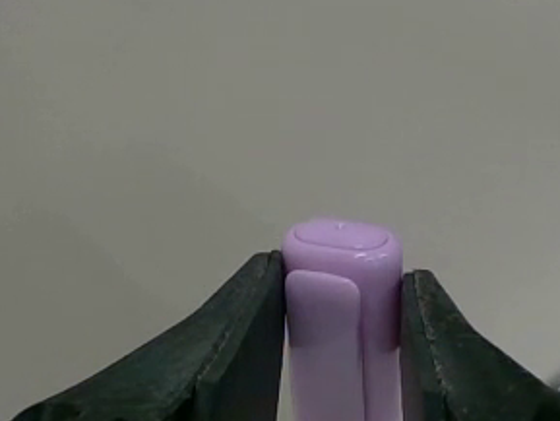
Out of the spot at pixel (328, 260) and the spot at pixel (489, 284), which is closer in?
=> The spot at pixel (328, 260)
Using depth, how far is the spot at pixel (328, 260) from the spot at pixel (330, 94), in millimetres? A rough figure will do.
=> About 160 mm
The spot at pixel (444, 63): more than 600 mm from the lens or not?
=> No
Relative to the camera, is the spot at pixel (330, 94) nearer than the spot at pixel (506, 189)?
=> Yes
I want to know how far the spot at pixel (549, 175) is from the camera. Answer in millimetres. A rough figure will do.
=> About 404 mm
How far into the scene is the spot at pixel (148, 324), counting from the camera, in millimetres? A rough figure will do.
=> About 285 mm
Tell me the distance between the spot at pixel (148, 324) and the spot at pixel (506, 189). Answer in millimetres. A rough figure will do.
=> About 200 mm
